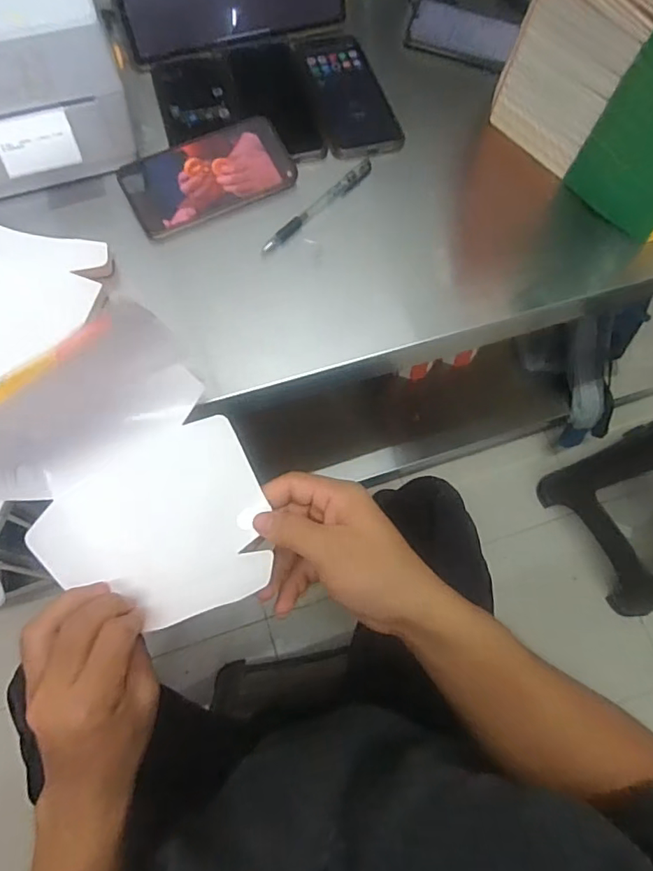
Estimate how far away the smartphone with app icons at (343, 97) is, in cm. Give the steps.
Edges: (324, 37), (371, 156)
Real size across the view ≈ 13.9 cm
Size in pixels = √((371 - 324)² + (156 - 37)²) = 128 px
Focal length ≈ 530 px
Distance = focal length · real size / size in pixels = 530 · 13.9 / 128 = 57.6 cm
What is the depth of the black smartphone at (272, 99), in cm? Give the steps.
Edges: (257, 43), (297, 161)
Real size across the view ≈ 12.9 cm
Size in pixels = √((297 - 257)² + (161 - 43)²) = 125 px
Distance = focal length · real size / size in pixels = 530 · 12.9 / 125 = 54.7 cm
